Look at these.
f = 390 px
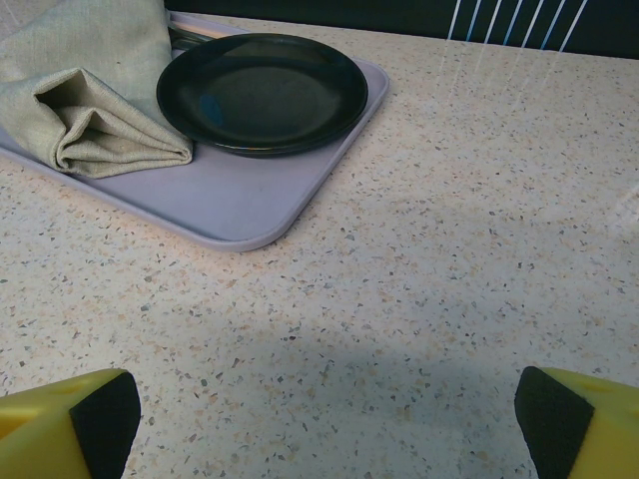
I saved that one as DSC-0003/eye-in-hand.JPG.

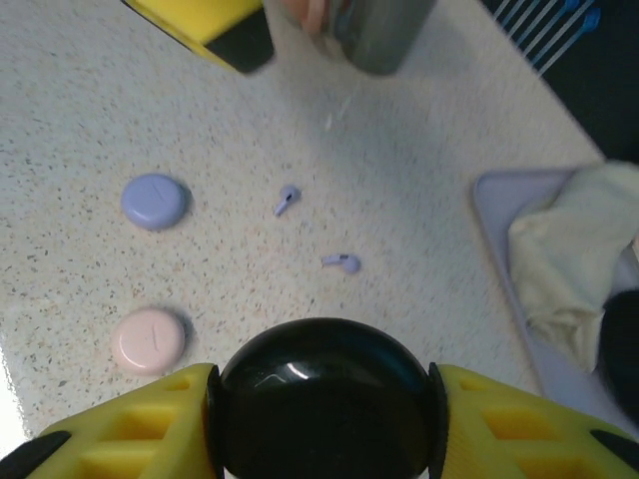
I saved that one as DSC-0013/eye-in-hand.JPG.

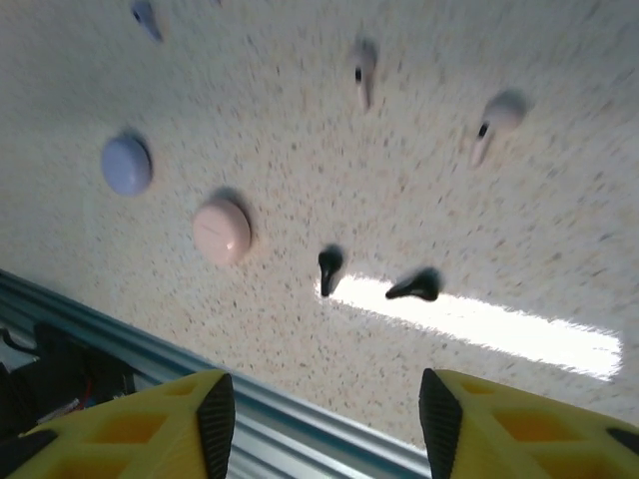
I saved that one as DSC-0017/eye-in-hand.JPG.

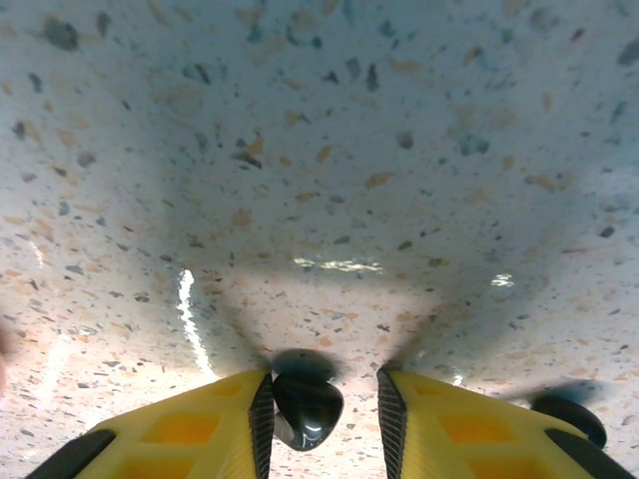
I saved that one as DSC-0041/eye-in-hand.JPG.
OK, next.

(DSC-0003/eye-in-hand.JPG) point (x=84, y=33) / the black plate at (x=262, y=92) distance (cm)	14.5
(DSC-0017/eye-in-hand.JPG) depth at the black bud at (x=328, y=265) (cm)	24.9
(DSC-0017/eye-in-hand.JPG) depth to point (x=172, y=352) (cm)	38.4
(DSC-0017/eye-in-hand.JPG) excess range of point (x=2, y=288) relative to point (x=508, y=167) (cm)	37.9
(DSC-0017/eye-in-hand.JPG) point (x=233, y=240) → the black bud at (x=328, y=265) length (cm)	7.3
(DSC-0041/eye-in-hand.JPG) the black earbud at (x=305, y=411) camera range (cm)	8.7
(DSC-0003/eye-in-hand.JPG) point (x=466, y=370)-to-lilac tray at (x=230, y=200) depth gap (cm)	5.9
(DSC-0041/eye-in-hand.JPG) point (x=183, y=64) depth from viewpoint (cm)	4.5
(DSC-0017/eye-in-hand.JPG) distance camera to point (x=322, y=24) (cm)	22.1
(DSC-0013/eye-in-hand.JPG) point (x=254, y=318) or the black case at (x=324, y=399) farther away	point (x=254, y=318)
